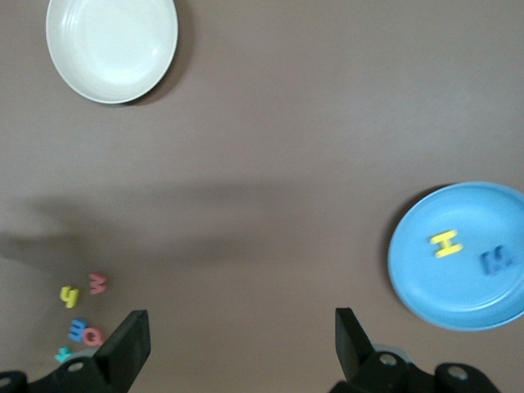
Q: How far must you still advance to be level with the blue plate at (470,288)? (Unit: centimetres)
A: Around 25.1 centimetres to go.
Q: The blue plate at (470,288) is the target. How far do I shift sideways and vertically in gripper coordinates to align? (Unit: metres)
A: It's 0.294 metres to the right and 0.094 metres down.
